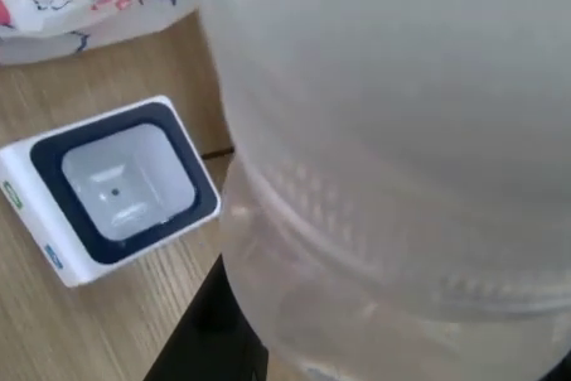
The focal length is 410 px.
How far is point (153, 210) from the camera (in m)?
0.273
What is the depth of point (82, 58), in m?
0.306
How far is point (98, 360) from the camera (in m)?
0.297
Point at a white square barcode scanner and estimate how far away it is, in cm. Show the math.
Location: (106, 184)
Opposite edges: (25, 225), (189, 141)
Apparent size = √((189 - 25)² + (225 - 141)²) = 184 px
True size ≈ 11.6 cm
Distance from the camera = focal length · true size / apparent size = 410 · 11.6 / 184 = 25.8 cm
